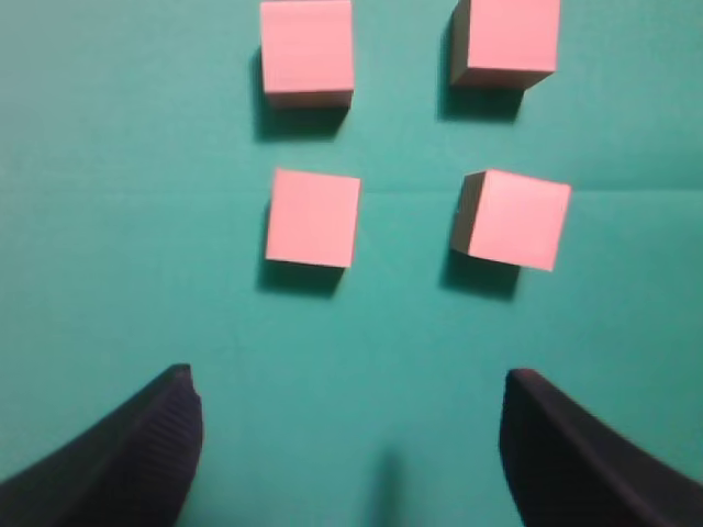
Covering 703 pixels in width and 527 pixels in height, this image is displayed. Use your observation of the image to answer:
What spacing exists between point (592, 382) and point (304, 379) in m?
0.116

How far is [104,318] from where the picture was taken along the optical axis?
0.697ft

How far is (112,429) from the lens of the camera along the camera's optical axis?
0.288ft

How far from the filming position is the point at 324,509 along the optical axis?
221mm

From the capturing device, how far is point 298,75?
0.181m

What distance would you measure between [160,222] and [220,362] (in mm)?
60

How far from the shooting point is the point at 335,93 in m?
0.188

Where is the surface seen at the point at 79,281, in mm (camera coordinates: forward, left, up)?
(211, 107, -15)

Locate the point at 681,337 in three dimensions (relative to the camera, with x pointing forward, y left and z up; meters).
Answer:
(0.220, -0.132, -0.038)

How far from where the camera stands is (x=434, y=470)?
22.1 cm

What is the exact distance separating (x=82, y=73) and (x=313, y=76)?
3.64 inches

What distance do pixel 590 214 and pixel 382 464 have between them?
0.428 feet

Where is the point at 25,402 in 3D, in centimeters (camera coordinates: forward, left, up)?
(21.1, 12.7, -6.2)

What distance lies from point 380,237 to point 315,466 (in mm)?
96

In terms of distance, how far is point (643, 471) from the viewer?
78 millimetres

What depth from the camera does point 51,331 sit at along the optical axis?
21.1cm

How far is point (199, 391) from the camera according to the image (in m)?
0.216

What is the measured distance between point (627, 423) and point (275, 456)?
0.474ft
